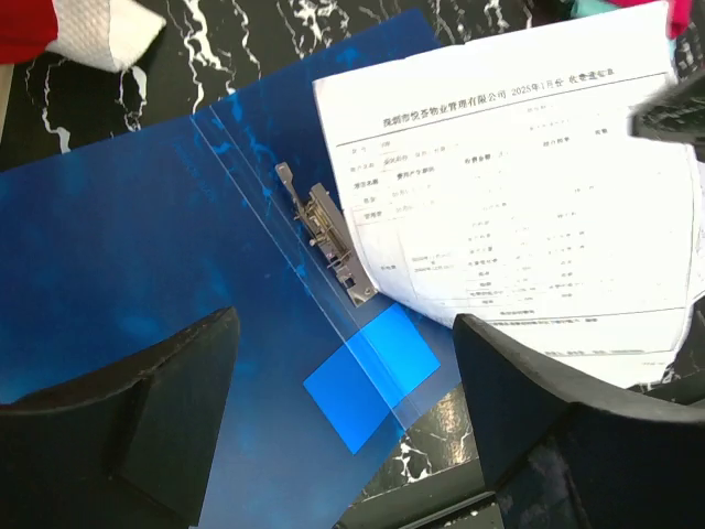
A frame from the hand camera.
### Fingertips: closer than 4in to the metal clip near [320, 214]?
no

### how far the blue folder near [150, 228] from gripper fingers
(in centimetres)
about 23.0cm

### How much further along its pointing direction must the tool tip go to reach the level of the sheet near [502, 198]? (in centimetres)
about 12.8cm

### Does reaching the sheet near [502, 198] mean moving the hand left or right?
right

